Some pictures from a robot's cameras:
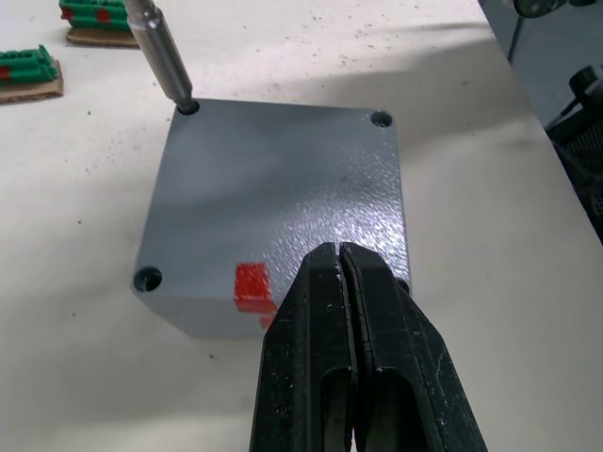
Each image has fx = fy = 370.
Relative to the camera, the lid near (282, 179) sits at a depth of 11.6 centimetres.
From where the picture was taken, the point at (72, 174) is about 17.7 centimetres away.
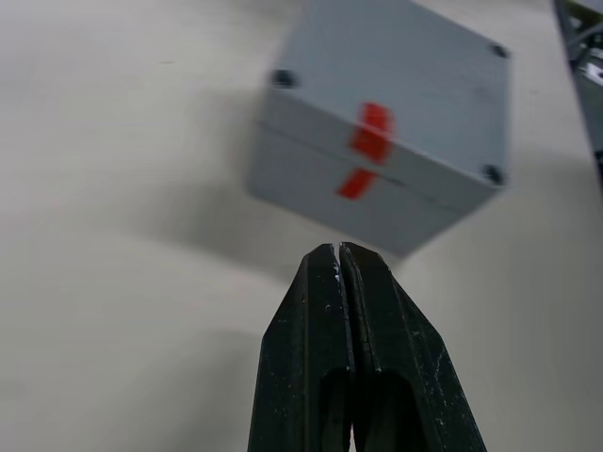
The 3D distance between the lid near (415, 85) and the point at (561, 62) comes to 22.3 centimetres.
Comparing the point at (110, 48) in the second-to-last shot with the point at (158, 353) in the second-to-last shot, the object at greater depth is the point at (110, 48) in the second-to-last shot.
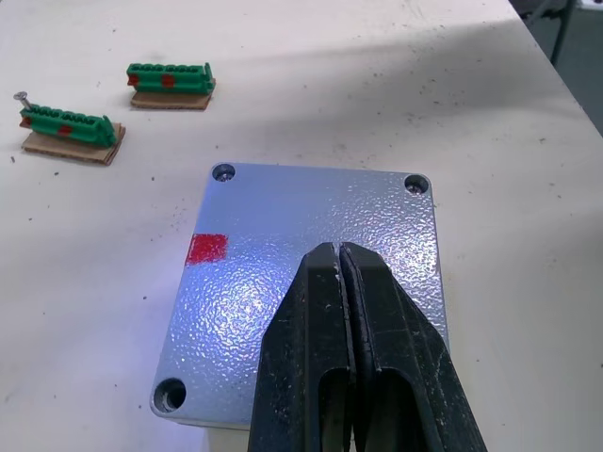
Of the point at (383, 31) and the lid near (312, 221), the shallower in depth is the lid near (312, 221).
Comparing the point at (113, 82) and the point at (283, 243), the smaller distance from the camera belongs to the point at (283, 243).
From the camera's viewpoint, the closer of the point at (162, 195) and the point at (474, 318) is the point at (474, 318).
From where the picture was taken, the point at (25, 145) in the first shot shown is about 18.4 centimetres away.
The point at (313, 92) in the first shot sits 21.1 centimetres from the camera.
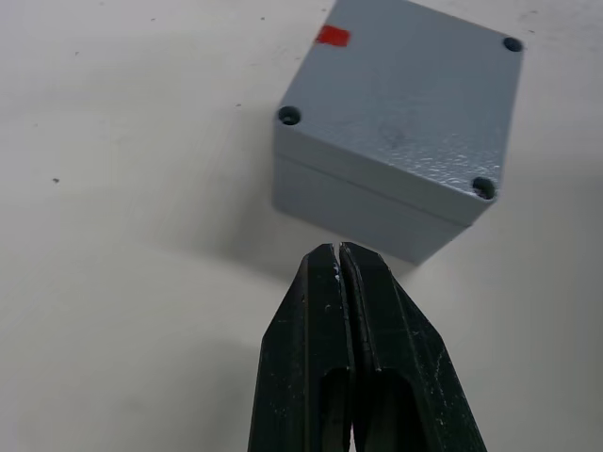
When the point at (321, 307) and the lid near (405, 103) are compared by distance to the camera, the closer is the point at (321, 307).
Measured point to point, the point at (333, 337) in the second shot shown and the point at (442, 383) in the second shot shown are 1.8 centimetres apart.
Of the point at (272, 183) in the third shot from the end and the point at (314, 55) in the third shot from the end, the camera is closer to the point at (314, 55) in the third shot from the end.
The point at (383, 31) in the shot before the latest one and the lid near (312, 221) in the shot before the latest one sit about 21.2 centimetres from each other.
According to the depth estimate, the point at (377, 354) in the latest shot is 5.9 centimetres from the camera.
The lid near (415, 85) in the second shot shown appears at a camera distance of 11.8 centimetres.
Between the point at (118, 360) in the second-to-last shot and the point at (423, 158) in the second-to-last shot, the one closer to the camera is the point at (118, 360) in the second-to-last shot.
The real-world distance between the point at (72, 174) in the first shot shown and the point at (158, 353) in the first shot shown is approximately 9.9 centimetres.
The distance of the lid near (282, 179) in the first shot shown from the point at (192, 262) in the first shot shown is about 3.7 centimetres.
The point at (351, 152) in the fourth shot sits 11.1 centimetres from the camera.
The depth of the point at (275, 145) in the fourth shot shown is 12.0 centimetres.
